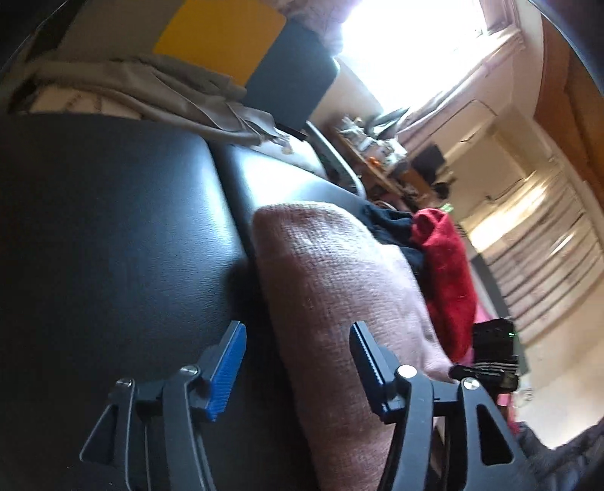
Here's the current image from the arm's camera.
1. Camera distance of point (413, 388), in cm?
It's about 6.3 cm away.
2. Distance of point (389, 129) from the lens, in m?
Somewhere near 1.432 m.
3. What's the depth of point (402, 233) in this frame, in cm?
The depth is 47.2 cm.
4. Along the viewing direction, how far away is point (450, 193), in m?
Close to 2.471 m.
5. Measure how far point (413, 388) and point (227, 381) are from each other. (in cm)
I'd say 7.2 cm.
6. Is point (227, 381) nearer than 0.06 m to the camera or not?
no
